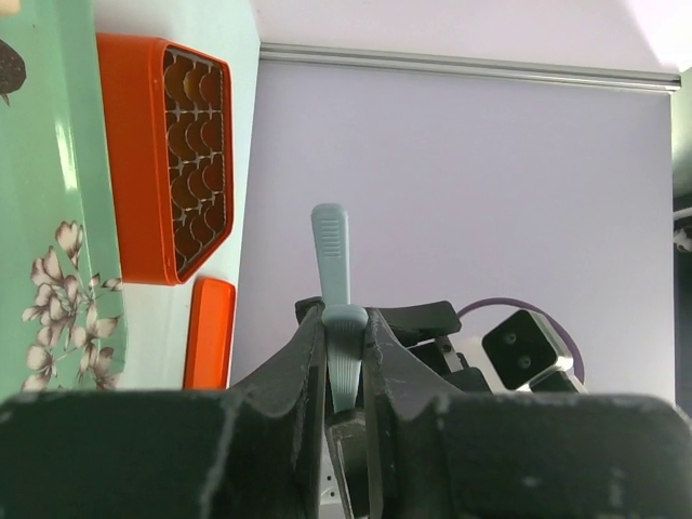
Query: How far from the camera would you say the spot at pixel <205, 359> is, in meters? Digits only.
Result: 0.592
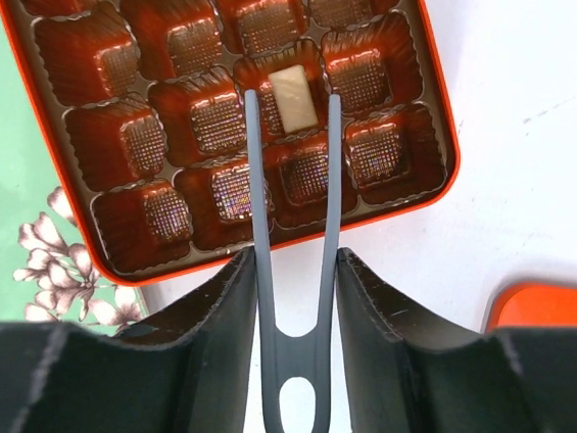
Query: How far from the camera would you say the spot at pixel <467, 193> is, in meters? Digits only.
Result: 0.236
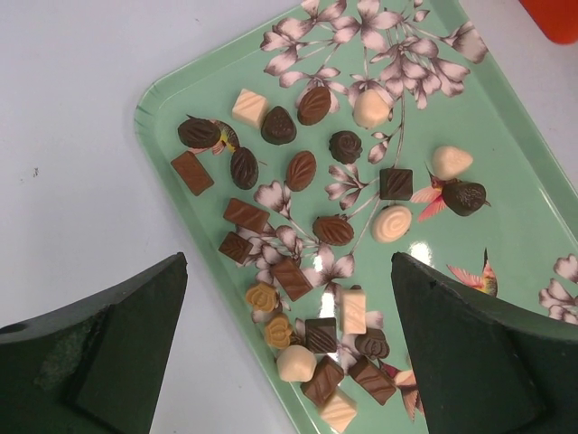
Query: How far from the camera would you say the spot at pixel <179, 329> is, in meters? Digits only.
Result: 0.302
